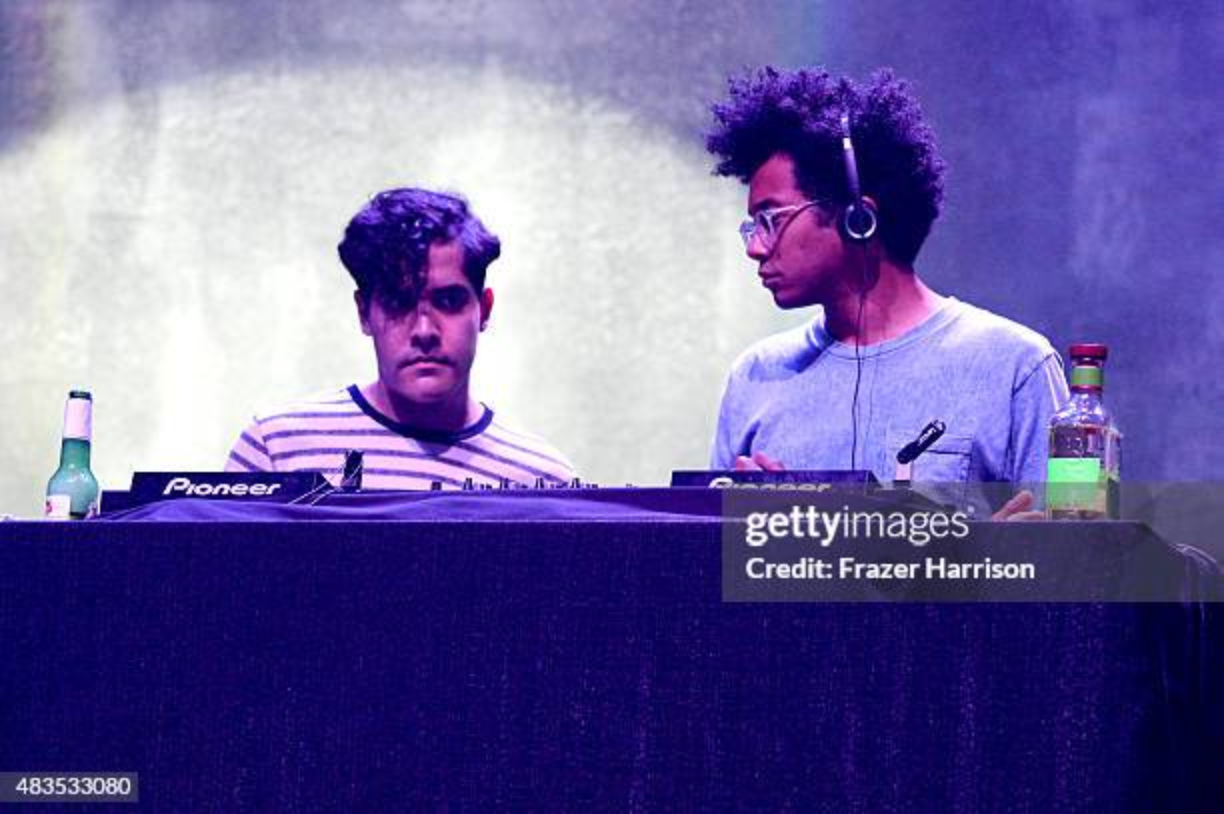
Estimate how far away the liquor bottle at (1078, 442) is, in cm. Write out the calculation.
Edge pixels: (1091, 343), (1080, 518)
Real span ~ 25.6 cm
Span in pixels = sqrt((1091 - 1080)**2 + (518 - 343)**2) = 175 px
Focal length ~ 5740 px
Distance = focal length * real span / span in pixels = 5740 * 25.6 / 175 = 839.7 cm
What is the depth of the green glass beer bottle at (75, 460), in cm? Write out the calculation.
Edge pixels: (80, 389), (70, 518)
Real span ~ 19.5 cm
Span in pixels = sqrt((80 - 70)**2 + (518 - 389)**2) = 129 px
Distance = focal length * real span / span in pixels = 5740 * 19.5 / 129 = 867.7 cm
